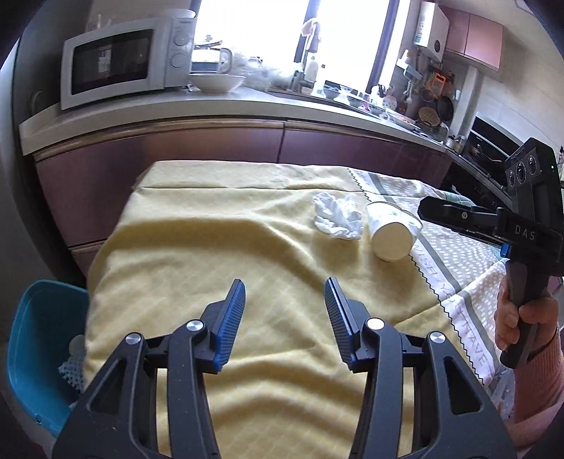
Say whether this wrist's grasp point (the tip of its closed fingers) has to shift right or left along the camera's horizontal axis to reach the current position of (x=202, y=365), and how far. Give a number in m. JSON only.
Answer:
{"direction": "left", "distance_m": 0.027}

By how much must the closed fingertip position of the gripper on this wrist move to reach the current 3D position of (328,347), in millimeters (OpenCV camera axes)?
(34, 58, 18)

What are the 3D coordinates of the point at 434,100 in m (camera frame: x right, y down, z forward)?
(1.428, -1.220, 1.431)

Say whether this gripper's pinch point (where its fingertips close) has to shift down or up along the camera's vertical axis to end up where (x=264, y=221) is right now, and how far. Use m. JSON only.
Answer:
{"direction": "up", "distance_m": 0.042}

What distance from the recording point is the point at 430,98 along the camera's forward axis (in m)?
1.440

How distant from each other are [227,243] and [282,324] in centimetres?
9.7

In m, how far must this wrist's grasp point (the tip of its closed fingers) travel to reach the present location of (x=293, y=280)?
0.071

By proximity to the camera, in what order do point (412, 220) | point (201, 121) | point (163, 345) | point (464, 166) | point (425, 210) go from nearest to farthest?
1. point (163, 345)
2. point (425, 210)
3. point (412, 220)
4. point (201, 121)
5. point (464, 166)

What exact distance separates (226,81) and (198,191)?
1.549 feet

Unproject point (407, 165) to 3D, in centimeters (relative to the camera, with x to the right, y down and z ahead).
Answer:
(70.7, -36.2, 107.0)

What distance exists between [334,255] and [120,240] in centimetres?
23.2

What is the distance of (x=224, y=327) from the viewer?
75mm

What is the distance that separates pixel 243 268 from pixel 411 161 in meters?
1.238

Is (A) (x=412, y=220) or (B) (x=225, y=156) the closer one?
(A) (x=412, y=220)

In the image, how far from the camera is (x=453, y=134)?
1.444m

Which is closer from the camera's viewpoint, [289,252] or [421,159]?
[289,252]

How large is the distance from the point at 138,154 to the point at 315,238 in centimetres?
45.9

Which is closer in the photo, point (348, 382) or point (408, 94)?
point (348, 382)

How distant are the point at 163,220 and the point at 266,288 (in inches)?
4.95

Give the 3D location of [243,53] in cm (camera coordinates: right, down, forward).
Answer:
(-20.3, -85.1, 79.3)

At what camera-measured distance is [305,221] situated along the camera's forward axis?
0.272 m

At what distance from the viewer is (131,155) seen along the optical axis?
40.2 centimetres

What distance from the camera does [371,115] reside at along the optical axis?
101.1 cm

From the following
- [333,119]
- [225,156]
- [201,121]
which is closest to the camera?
[201,121]

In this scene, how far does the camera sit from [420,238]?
30.9 cm

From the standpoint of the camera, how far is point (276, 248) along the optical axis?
21.8cm

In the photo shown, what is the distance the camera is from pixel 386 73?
1274 mm
